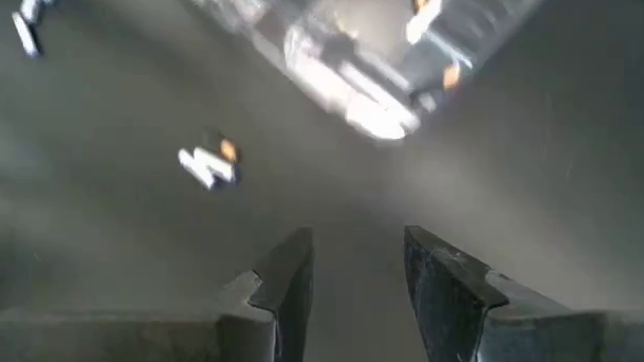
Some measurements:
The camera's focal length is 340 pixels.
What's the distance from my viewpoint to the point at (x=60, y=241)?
35.1 cm, roughly.
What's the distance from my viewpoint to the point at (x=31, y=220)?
36.0 cm, roughly.
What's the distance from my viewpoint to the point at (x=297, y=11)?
32.4 cm, roughly.
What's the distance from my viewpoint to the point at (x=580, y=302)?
26.7 cm, roughly.
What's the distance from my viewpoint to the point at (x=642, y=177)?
26.6 cm, roughly.
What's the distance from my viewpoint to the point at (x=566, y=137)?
27.7 cm, roughly.
